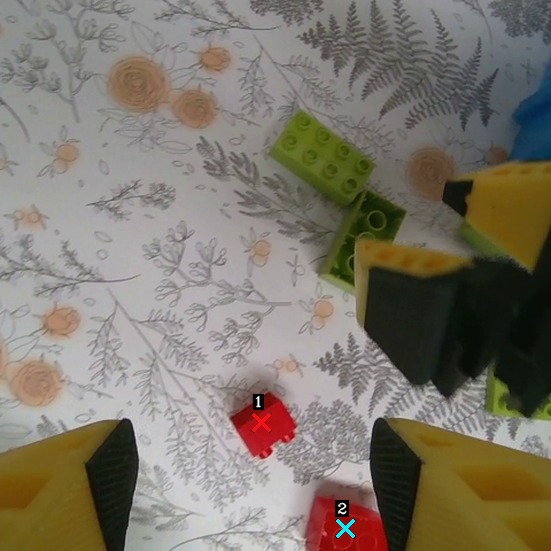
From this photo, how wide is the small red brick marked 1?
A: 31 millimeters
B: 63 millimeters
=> A
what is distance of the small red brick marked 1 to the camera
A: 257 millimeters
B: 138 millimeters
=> A
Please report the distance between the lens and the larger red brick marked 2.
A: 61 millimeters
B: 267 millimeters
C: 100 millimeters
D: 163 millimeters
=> B
